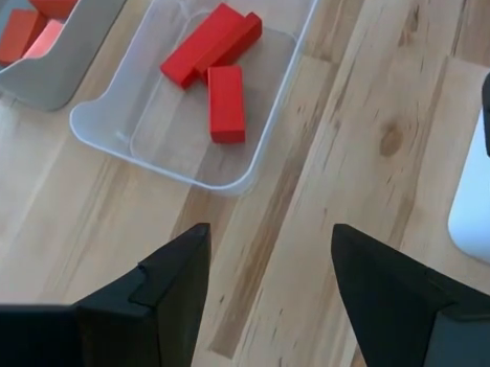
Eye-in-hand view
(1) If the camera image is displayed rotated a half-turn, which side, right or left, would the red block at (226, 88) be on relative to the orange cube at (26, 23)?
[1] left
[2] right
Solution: [1] left
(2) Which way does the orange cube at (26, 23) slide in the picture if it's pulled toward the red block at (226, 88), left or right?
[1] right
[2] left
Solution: [1] right
